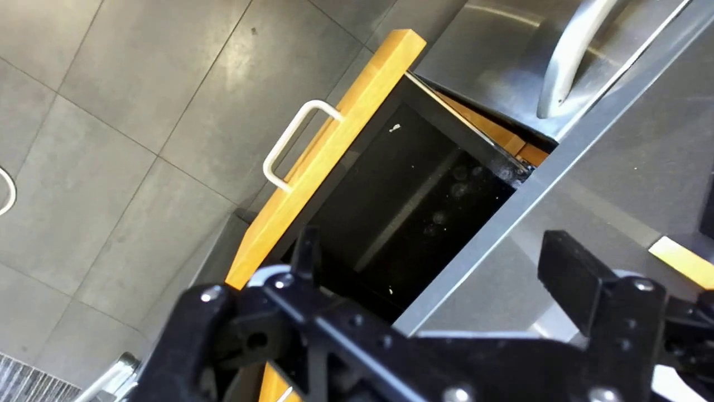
1. Which of these is closer to the viewer: the spot at pixel x=266, y=120 or the drawer at x=385, y=179? Use a full sentence.
For the spot at pixel x=266, y=120 versus the drawer at x=385, y=179, closer to the camera is the drawer at x=385, y=179.
2. Estimate the camera's range to the spot at pixel x=447, y=159. Use a full sentence.
The spot at pixel x=447, y=159 has a depth from the camera of 45.8 centimeters.
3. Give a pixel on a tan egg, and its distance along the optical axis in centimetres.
I don't see a tan egg.
4. What's the z-distance of the spot at pixel x=364, y=335 from the camera? Use a full sentence.
The z-distance from the camera to the spot at pixel x=364, y=335 is 8.7 centimeters.
